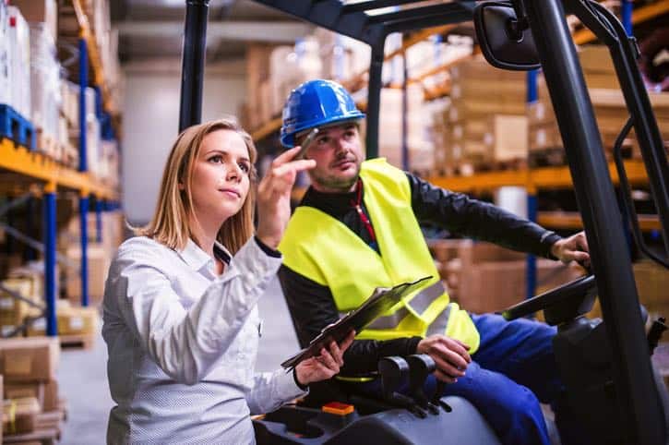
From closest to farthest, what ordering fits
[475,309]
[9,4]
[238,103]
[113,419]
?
[113,419] → [9,4] → [475,309] → [238,103]

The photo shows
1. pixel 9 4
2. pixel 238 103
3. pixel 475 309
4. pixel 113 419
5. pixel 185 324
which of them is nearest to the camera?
pixel 185 324

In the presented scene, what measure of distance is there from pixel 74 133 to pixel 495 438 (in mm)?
6004

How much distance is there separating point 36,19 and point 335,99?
101 inches

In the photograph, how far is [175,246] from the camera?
1852mm

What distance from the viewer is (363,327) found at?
200cm

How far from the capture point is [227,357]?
1.87 m

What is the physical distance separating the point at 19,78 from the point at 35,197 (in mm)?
6179

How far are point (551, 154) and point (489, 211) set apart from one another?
9.21 feet

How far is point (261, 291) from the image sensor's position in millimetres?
1477

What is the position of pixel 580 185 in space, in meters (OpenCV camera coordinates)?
(0.51, -0.08, 1.46)

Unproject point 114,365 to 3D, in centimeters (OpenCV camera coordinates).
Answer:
(-56, 37, 181)

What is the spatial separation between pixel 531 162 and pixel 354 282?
3606 millimetres

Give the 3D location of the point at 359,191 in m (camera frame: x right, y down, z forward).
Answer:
(0.10, -0.12, 2.80)

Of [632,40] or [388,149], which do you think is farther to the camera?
[388,149]

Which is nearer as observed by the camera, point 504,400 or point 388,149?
point 504,400

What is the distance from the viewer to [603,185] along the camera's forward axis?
1.45 meters

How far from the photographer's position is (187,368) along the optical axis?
150 cm

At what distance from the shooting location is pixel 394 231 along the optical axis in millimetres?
2754

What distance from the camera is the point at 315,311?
98.0 inches

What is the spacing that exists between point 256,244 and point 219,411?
568 millimetres

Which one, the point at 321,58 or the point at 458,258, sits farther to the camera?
the point at 321,58

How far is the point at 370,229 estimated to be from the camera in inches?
107
